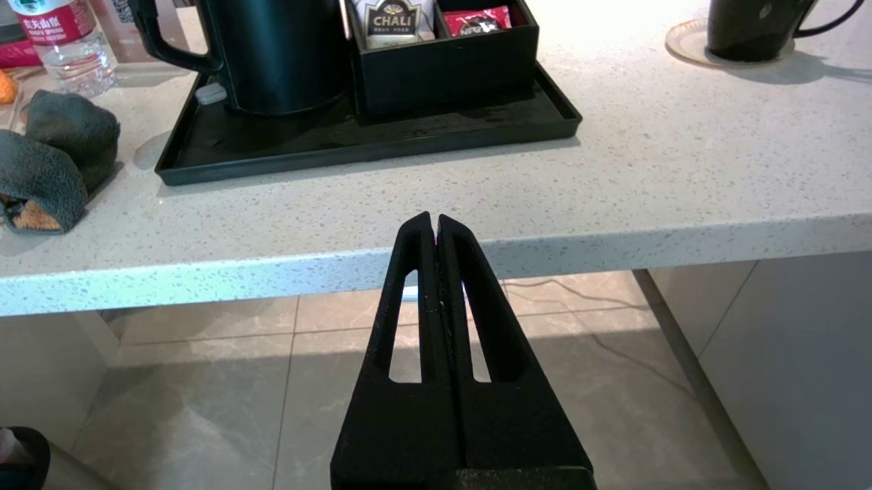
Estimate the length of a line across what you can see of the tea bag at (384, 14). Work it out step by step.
True size ~ 7.2 cm
Endpoints: (357, 14), (433, 14)
Apparent size = 433 - 357 = 76 px
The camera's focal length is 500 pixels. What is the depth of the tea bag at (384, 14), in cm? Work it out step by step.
Depth = focal length * true size / apparent size = 500 * 7.2 / 76 = 47.4 cm
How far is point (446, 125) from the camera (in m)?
0.450
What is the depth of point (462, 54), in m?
0.453
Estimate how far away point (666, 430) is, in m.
1.114
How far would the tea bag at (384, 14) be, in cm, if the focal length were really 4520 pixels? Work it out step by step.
Depth = focal length * true size / apparent size = 4520 * 7.2 / 76 = 428.2 cm
